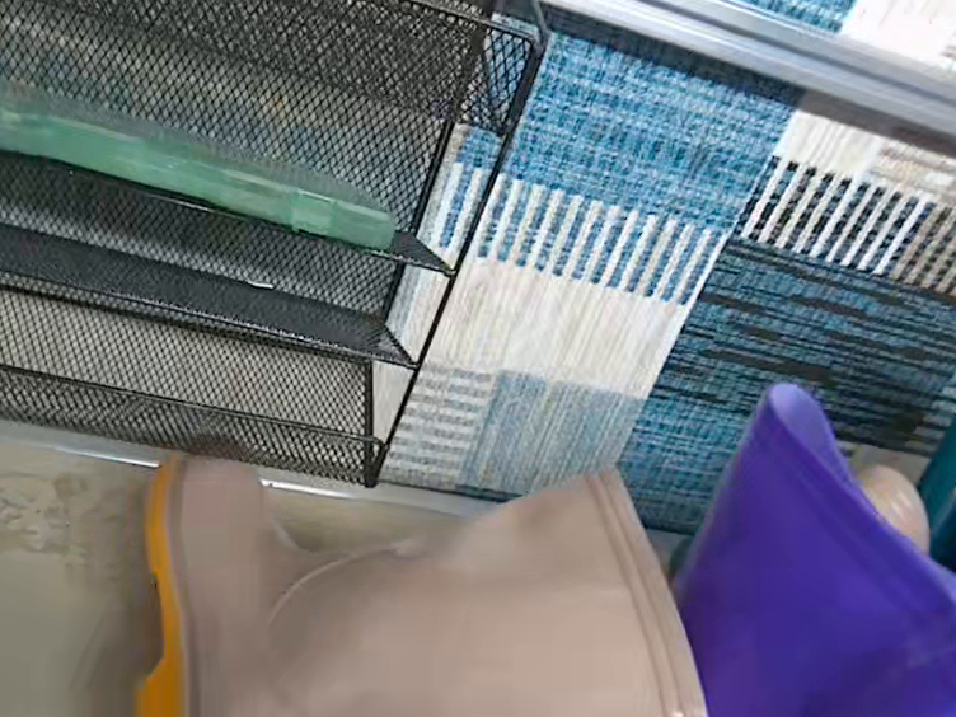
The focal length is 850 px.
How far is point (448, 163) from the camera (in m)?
0.576
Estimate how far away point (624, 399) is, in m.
0.696
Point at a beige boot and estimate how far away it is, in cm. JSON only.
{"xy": [484, 646], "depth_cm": 40.4}
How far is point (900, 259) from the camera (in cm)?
64.6
